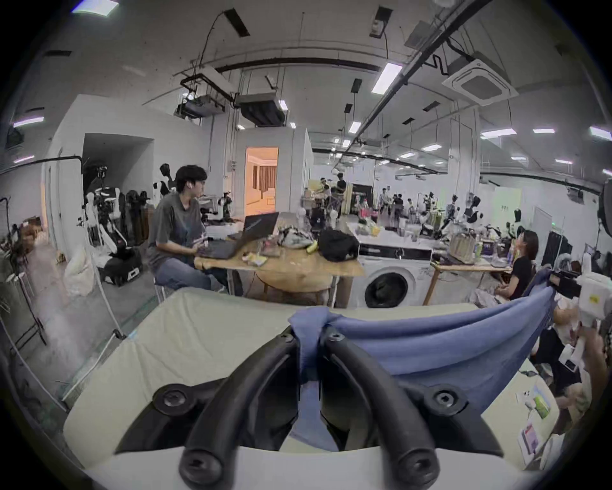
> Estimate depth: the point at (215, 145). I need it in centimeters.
465.6 centimeters
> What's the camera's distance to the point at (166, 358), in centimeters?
45.0 centimeters
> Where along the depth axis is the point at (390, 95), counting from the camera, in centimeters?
298.2 centimeters
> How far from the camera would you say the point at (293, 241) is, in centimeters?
120.8 centimeters
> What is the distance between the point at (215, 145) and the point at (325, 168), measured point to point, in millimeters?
4487 millimeters
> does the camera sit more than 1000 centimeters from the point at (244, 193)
no
